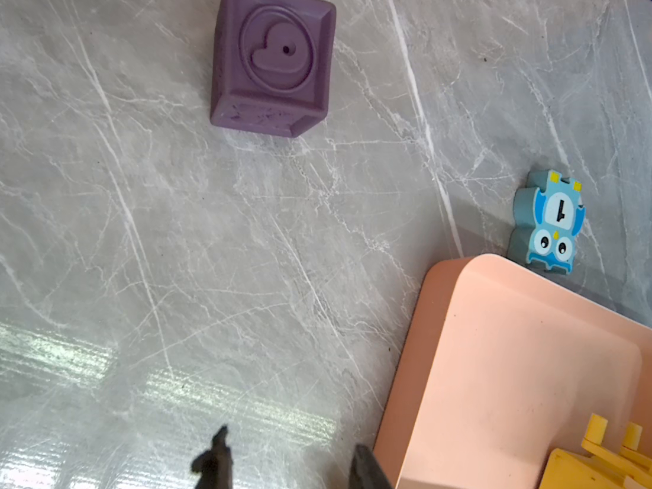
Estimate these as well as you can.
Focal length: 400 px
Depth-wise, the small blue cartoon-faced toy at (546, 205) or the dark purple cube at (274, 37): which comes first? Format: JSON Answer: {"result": "dark purple cube"}
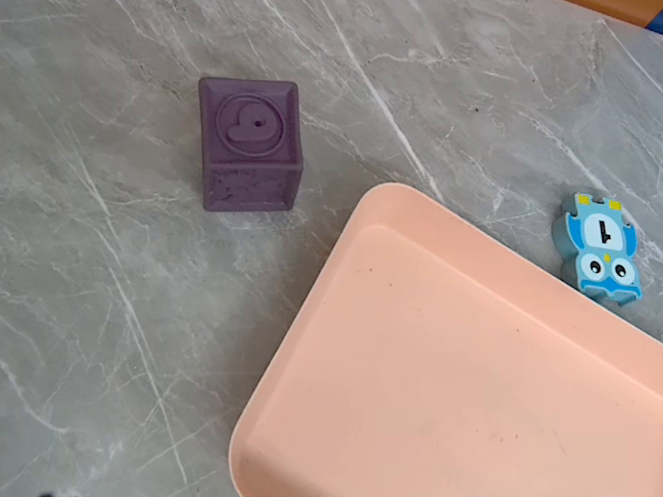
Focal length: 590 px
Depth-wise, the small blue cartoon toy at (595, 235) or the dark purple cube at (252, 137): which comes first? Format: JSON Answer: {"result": "dark purple cube"}
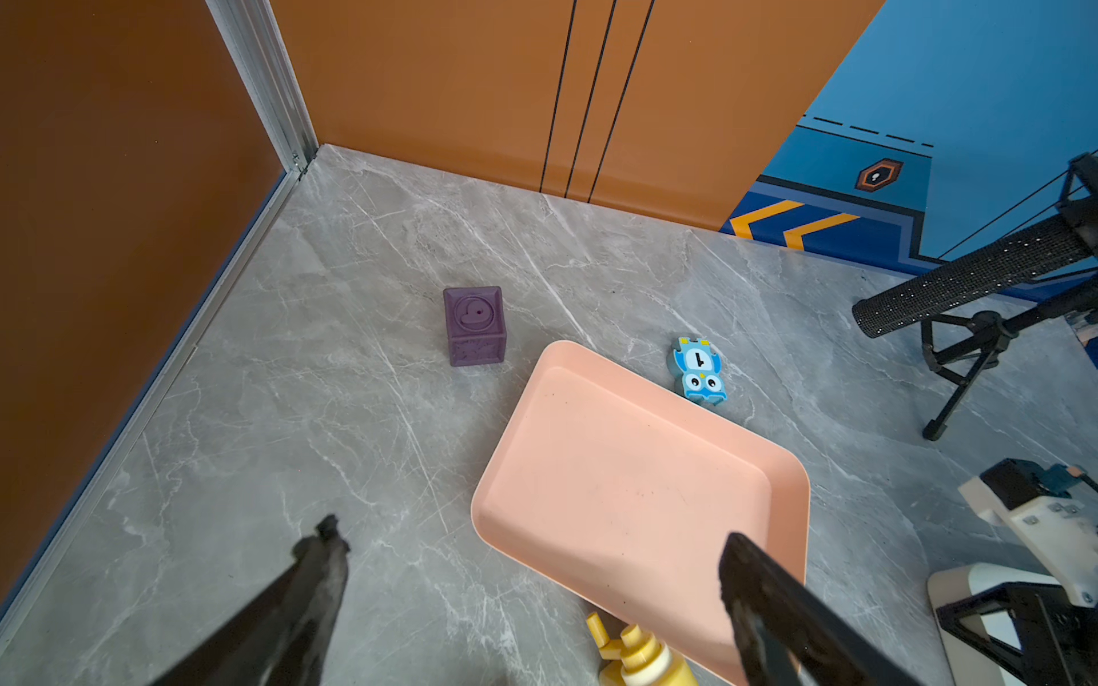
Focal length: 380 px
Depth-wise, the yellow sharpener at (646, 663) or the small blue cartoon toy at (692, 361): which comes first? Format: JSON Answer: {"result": "yellow sharpener"}
